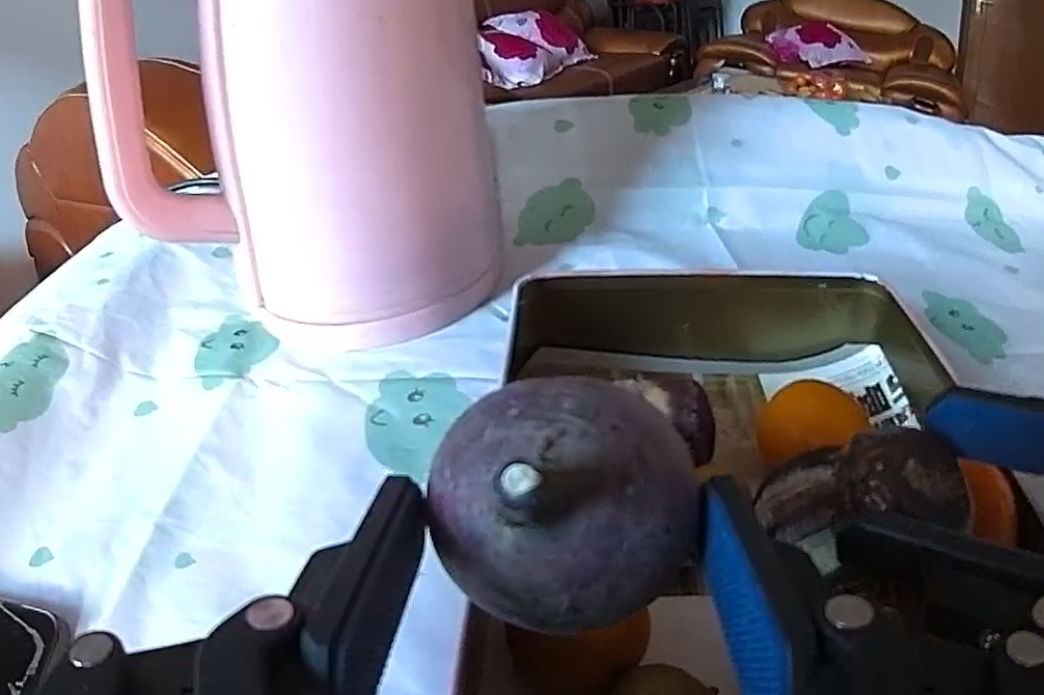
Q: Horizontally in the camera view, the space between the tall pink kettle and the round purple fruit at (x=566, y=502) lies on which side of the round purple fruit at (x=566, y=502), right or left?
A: Left.
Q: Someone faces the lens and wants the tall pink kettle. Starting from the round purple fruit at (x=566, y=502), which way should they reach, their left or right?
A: Right.
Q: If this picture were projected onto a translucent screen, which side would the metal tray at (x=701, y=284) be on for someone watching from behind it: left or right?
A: Left.
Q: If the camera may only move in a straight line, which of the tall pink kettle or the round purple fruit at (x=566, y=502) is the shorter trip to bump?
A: The round purple fruit.
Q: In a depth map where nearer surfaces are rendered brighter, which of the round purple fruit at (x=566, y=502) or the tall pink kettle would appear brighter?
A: The round purple fruit.
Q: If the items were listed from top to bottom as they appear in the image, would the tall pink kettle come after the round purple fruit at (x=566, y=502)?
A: No.
